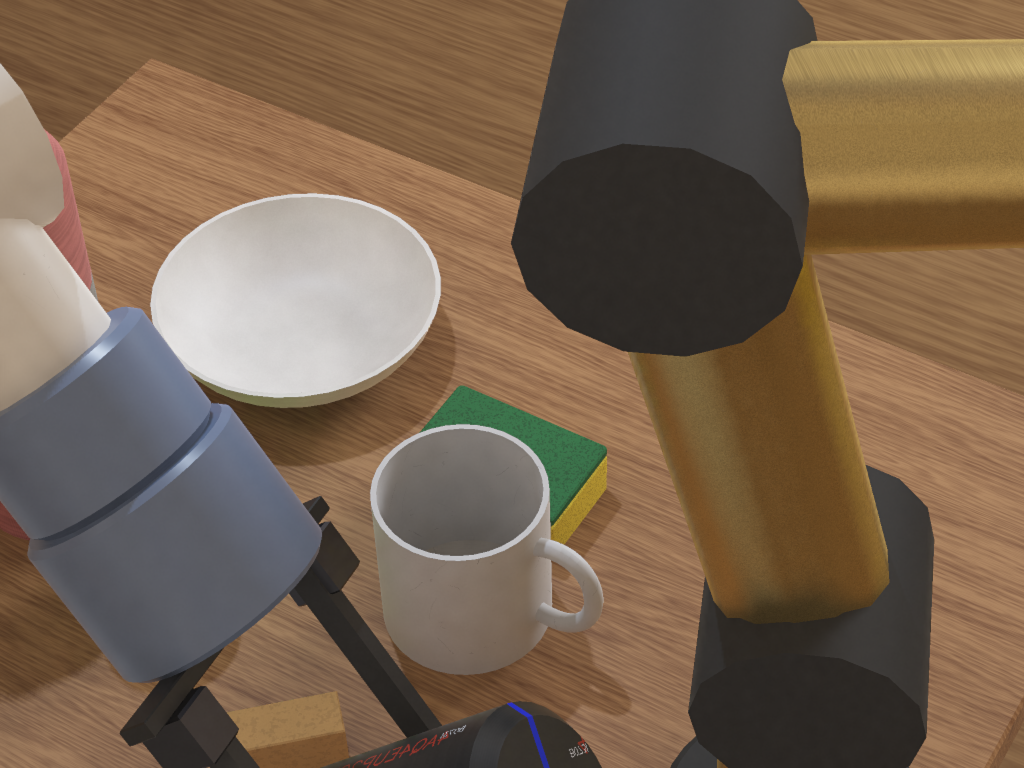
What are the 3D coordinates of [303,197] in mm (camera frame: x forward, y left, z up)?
(1406, 127, 114)

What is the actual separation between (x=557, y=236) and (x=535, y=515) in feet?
1.485

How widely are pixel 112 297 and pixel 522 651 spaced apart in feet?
1.227

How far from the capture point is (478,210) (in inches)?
57.38

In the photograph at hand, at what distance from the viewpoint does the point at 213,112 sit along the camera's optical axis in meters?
1.530

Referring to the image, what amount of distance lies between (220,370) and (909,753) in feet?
1.771

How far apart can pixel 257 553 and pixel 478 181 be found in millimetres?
1995

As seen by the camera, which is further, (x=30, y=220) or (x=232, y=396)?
(x=232, y=396)

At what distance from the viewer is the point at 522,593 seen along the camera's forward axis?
46.45 inches

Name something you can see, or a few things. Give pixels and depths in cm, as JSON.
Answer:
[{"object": "bowl", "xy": [296, 299], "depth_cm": 140.1}, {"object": "mug", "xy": [464, 515], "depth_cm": 125.3}]

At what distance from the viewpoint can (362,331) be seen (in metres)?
1.381

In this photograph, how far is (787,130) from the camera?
2.559ft

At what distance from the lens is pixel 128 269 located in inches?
56.27

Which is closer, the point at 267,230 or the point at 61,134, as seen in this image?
the point at 267,230

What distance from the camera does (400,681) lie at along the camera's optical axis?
0.768 metres

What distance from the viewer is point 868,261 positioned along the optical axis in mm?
2556

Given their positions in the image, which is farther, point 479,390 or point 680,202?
point 479,390

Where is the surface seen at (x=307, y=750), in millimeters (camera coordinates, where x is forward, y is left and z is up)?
(1157, 103, -184)
